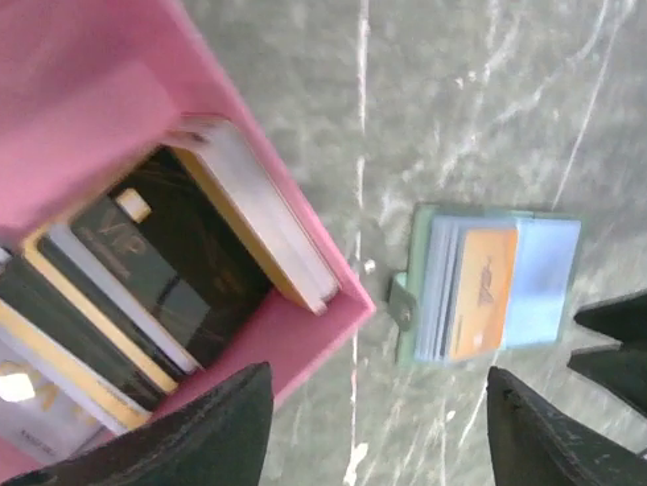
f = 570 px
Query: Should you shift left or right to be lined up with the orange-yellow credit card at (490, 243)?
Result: Right
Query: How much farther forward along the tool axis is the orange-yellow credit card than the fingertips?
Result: 18.5cm
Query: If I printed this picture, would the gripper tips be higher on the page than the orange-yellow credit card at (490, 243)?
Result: No
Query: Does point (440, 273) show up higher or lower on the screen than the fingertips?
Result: Higher
